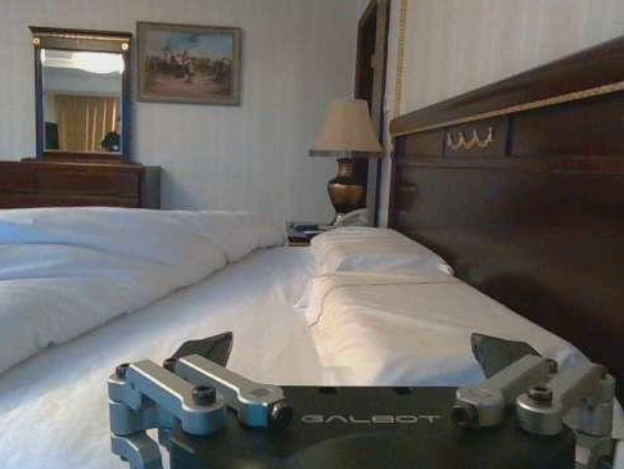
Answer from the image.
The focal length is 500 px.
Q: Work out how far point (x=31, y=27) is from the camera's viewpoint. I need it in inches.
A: 147.4 in
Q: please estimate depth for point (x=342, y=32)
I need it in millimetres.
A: 3948 mm
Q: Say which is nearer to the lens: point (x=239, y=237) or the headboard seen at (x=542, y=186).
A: The headboard seen at (x=542, y=186)
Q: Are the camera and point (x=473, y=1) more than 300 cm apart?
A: No
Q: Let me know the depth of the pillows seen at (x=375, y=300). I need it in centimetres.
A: 103.7 cm
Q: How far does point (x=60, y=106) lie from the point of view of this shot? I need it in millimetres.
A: 3873 mm
